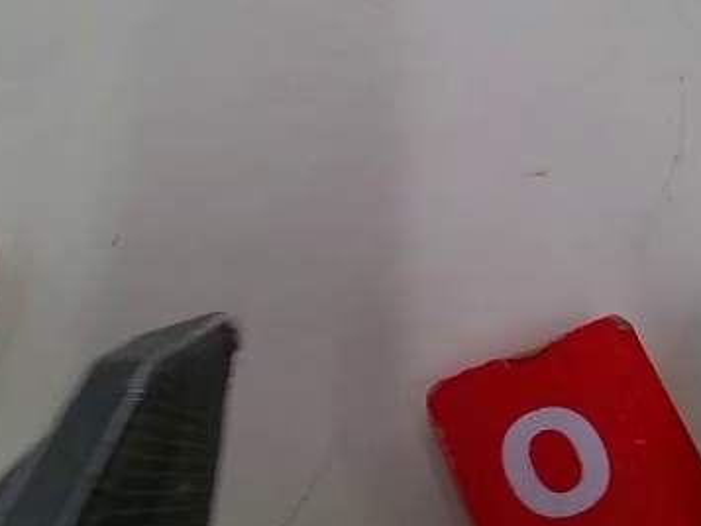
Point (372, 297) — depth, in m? Roughly 0.119m.
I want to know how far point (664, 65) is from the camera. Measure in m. Roughly 0.132m.
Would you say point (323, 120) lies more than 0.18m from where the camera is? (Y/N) N.
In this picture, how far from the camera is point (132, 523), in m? Roughly 0.068m.
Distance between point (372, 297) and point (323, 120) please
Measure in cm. Roughly 3.3cm.
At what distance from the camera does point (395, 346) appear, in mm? Roughly 115mm.
